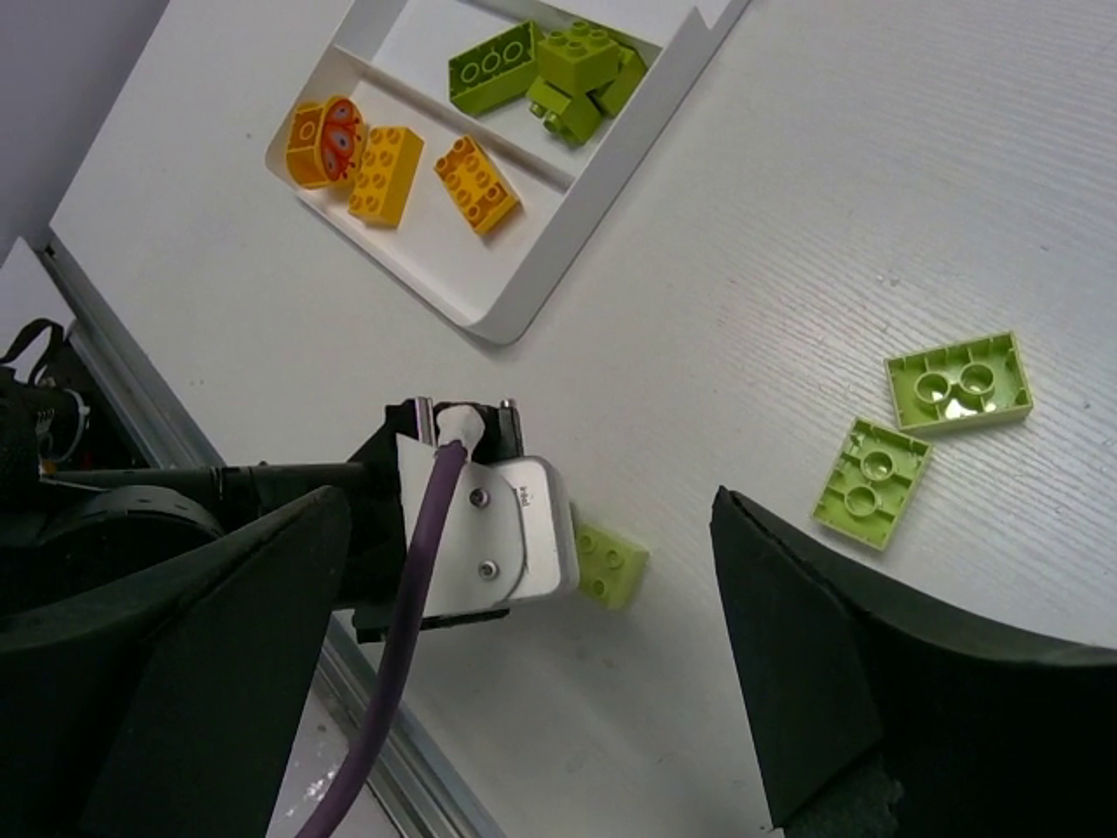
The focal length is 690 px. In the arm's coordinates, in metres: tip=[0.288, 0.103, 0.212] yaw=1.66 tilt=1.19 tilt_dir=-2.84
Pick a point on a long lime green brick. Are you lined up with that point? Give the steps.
Long lime green brick: at (882, 461)
Going straight down, the gripper lands at: (740, 561)
Gap right in the image: about 0.066 m
Gap up in the image: about 0.039 m
Image right, in the arm's axes = (cos(yaw), sin(yaw)) = (cos(1.66), sin(1.66)) = (-0.089, 0.996)
Image up, in the arm's axes = (-sin(yaw), cos(yaw)) = (-0.996, -0.089)
Move = gap right * image right + gap up * image up = 0.066 * (-0.089, 0.996) + 0.039 * (-0.996, -0.089) = (-0.045, 0.062) m
Target = tip + move = (0.288, 0.103) + (-0.045, 0.062) = (0.243, 0.165) m
Distance to move = sqrt((-0.045)^2 + 0.062^2) = 0.077 m
Lined up (within 0.02 m)? 0.077 >= 0.02, so no
